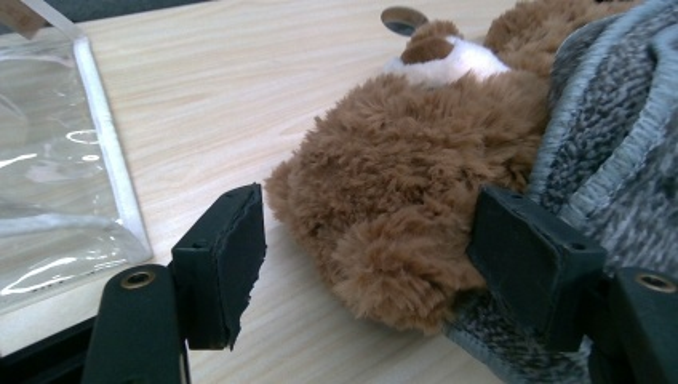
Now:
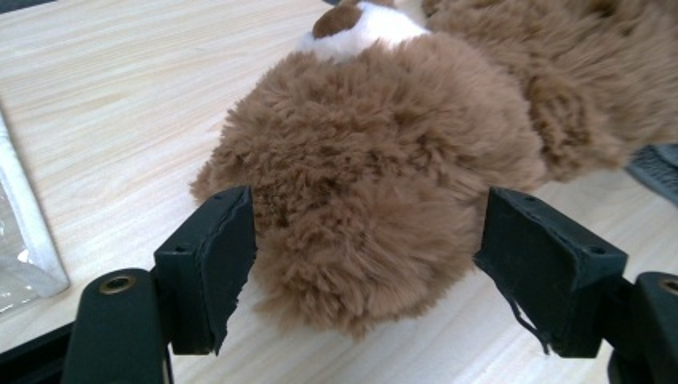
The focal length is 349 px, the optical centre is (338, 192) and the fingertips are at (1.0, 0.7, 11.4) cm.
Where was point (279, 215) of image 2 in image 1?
[364, 214]
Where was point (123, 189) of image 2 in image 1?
[203, 177]
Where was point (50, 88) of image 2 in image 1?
[146, 84]
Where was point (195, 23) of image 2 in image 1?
[274, 39]
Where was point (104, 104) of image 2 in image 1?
[191, 102]
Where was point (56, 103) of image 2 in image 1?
[151, 96]
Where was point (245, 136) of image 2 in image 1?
[338, 141]
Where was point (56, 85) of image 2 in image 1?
[152, 81]
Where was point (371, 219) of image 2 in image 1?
[461, 222]
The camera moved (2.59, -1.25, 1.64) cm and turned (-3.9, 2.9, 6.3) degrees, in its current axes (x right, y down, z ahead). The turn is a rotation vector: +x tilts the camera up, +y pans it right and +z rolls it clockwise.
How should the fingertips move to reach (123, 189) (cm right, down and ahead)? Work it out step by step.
Match in image 1: (203, 177)
Lens distortion: small
With the camera's turn undone = (203, 177) rotated by (3.9, -2.9, -6.3) degrees = (180, 169)
Shift in x = 180 - 123 = 57 px
Pixels from centre = 180 - 338 = -158 px
Depth = (focal length * move right - pixels from centre * move ahead) / shift = (349 * 2.59 - (-158) * 1.64) / 57 = (903.91 - (-259.12)) / 57 = 1163.03 / 57 = 20.4 cm
Right of the camera: about -12.7 cm
Down from the camera: about -0.1 cm
Offset = (right, down, depth) - fingertips = (-12.7, -0.1, 20.4) - (1.0, 0.7, 11.4) = (-13.7, -0.8, 9.0) cm
Would closing now pinch that exact spot? no
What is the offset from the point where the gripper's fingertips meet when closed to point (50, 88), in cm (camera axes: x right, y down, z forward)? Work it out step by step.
Match in image 1: (146, 84)
Lens distortion: small
With the camera's turn undone = (146, 84) rotated by (3.9, -2.9, -6.3) degrees = (105, 78)
Shift in x = 105 - 50 = 55 px
Pixels from centre = 105 - 338 = -233 px
Depth = (focal length * move right - pixels from centre * move ahead) / shift = (349 * 2.59 - (-233) * 1.64) / 55 = (903.91 - (-382.12)) / 55 = 1286.03 / 55 = 23.4 cm
Right of the camera: about -19.6 cm
Down from the camera: about -7.0 cm
Offset = (right, down, depth) - fingertips = (-19.6, -7.0, 23.4) - (1.0, 0.7, 11.4) = (-20.6, -7.7, 12.0) cm
Would closing now pinch that exact spot? no
